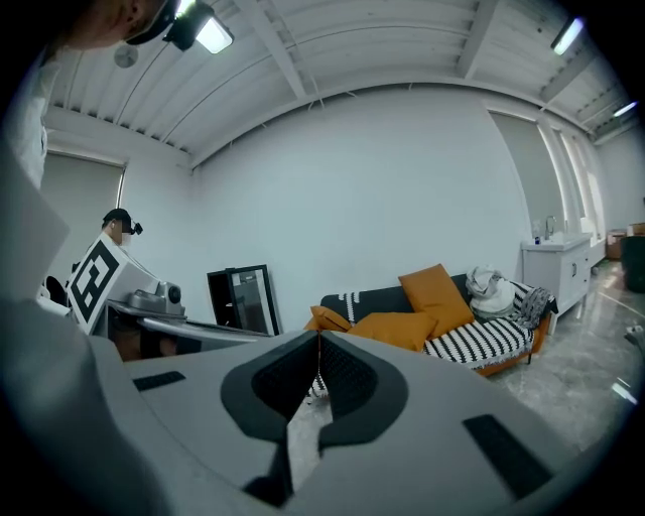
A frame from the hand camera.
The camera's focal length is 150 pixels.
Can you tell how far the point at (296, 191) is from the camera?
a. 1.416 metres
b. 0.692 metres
a
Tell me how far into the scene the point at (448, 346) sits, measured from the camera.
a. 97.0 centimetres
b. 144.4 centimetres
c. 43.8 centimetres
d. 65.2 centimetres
d
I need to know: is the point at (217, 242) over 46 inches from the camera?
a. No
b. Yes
b
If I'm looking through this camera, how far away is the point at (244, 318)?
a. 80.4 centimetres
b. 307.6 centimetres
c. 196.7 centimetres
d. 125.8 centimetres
d
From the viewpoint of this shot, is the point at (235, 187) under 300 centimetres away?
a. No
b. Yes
b
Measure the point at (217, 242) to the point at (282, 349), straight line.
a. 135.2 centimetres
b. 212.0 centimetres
b
